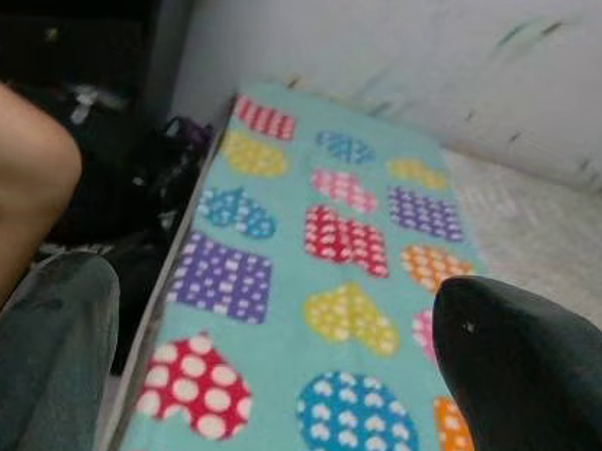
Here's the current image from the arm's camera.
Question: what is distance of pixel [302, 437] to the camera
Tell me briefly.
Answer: About 56.5cm from the camera.

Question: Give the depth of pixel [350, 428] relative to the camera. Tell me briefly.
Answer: 59.6cm from the camera.

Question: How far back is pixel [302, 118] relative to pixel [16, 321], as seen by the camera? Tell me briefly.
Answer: 116.0cm, approximately.

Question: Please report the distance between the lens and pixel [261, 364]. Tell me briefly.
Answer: Around 62.6cm.

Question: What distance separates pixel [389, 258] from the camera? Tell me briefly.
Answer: I'd say 89.8cm.

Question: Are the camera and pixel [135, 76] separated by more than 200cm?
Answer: no

